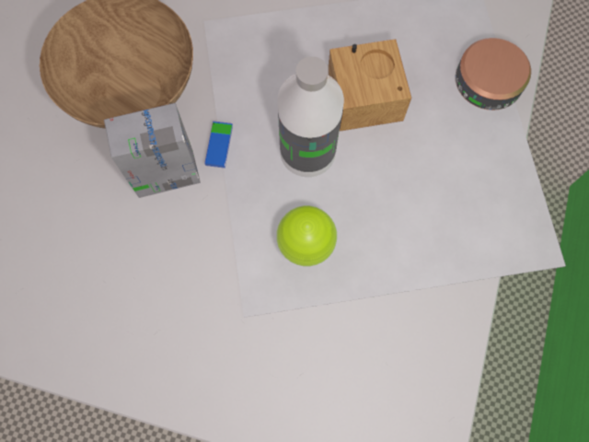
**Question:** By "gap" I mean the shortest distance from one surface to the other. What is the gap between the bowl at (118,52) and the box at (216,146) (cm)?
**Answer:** 5.1

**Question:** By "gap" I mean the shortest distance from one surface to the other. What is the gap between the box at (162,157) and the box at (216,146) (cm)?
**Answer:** 1.0

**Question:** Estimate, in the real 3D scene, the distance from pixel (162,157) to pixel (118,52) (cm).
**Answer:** 20.4

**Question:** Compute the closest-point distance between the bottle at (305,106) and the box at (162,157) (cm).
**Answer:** 10.0

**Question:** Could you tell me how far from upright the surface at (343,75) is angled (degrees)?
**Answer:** 90

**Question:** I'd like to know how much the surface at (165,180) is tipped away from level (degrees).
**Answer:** 90

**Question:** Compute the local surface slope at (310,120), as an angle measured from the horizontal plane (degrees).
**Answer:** 60

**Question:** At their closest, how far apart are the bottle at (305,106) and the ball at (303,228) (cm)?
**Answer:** 5.0

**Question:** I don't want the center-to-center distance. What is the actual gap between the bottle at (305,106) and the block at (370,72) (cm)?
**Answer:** 1.4

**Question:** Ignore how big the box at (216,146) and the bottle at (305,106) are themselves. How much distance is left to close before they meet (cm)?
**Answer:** 6.1

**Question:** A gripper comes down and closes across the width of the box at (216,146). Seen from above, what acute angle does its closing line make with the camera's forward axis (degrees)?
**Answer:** 82

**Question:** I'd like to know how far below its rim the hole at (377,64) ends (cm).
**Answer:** 0.7

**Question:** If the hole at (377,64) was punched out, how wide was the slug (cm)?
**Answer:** 4.0

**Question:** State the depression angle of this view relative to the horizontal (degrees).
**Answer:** 72

